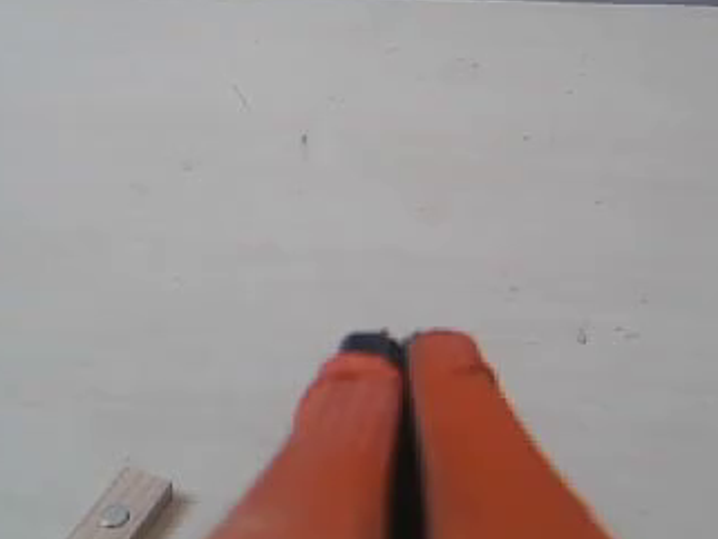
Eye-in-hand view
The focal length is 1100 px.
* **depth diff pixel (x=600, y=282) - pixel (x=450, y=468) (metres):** 0.354
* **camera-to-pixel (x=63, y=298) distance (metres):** 0.445
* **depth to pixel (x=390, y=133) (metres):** 0.542
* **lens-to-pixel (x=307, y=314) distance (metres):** 0.433
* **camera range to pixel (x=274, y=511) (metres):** 0.084
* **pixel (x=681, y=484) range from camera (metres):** 0.363
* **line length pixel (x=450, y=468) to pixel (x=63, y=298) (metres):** 0.375
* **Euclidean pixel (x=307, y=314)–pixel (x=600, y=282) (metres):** 0.118
